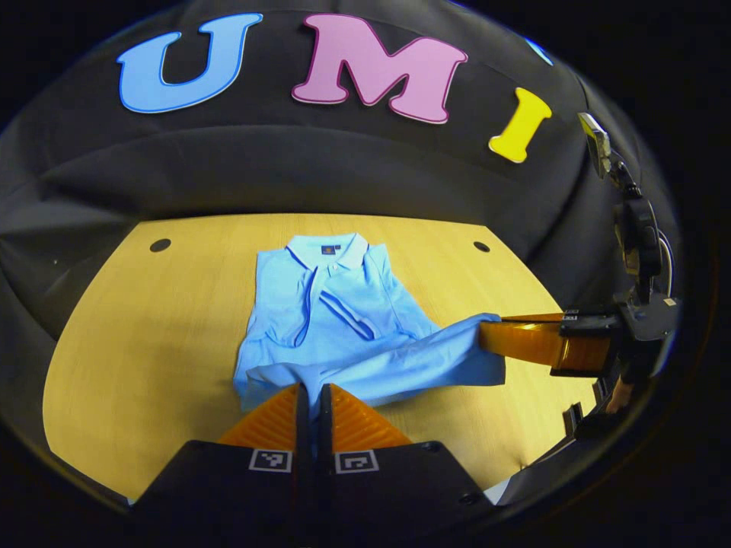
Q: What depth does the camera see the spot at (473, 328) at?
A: 20.1 cm.
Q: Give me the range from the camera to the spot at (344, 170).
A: 49.7 cm.
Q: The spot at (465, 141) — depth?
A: 47.9 cm.
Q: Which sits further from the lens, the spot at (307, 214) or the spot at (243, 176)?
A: The spot at (307, 214).
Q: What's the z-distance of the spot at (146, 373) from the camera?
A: 19.5 cm.
